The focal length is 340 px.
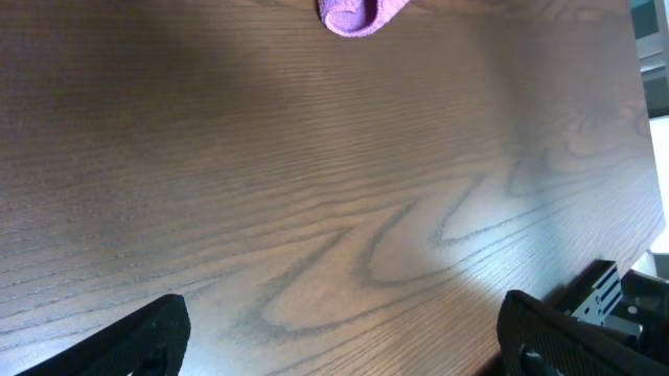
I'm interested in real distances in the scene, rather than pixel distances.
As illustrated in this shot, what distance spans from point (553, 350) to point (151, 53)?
241mm

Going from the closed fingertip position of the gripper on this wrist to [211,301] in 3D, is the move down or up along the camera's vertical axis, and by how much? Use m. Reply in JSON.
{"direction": "down", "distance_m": 0.039}

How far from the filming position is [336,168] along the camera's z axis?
0.908 feet

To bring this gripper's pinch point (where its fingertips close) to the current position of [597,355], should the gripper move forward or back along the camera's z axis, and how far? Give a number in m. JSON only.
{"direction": "back", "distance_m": 0.036}

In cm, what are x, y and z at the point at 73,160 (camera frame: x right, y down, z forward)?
(-14.4, -1.5, 18.4)

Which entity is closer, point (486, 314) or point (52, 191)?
point (52, 191)

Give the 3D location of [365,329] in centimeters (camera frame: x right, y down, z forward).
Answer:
(2.3, 11.8, 28.2)

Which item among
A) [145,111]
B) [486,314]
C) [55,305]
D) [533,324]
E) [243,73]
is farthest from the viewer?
[486,314]

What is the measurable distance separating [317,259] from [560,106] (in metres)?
0.456

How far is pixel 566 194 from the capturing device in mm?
492

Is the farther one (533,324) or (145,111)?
(145,111)

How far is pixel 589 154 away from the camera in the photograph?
544 mm

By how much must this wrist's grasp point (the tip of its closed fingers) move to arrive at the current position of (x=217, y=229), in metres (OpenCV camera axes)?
(-0.078, -0.007, 0.128)

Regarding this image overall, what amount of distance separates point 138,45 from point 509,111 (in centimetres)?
40.1

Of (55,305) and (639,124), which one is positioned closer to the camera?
(55,305)

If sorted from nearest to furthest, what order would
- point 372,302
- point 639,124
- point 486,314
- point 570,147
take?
1. point 372,302
2. point 486,314
3. point 570,147
4. point 639,124

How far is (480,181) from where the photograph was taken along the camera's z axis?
0.382m

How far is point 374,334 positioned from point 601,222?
490 millimetres

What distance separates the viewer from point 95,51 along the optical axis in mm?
192

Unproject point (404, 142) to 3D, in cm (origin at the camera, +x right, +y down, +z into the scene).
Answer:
(6.2, -4.3, 32.0)

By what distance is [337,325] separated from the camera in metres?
0.268

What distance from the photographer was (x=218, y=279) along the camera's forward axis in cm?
22.1

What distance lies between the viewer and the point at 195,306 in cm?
21.3

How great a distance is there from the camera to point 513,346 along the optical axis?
0.080 meters

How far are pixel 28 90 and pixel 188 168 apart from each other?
87 mm

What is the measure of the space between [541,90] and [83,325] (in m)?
0.557

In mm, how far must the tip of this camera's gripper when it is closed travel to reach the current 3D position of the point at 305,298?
168
